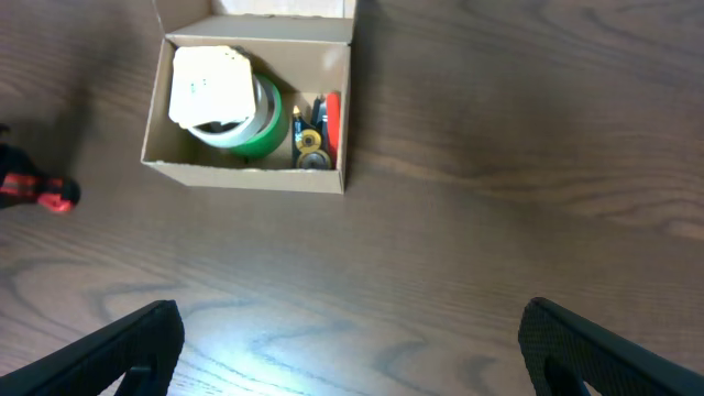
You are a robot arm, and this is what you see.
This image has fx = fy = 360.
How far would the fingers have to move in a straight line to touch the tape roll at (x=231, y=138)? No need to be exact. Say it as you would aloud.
thirty-one centimetres
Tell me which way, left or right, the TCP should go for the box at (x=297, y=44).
left
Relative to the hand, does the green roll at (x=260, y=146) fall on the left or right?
left
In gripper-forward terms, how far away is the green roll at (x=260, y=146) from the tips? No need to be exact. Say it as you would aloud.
thirty-two centimetres
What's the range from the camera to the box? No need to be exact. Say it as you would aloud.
thirty-six centimetres
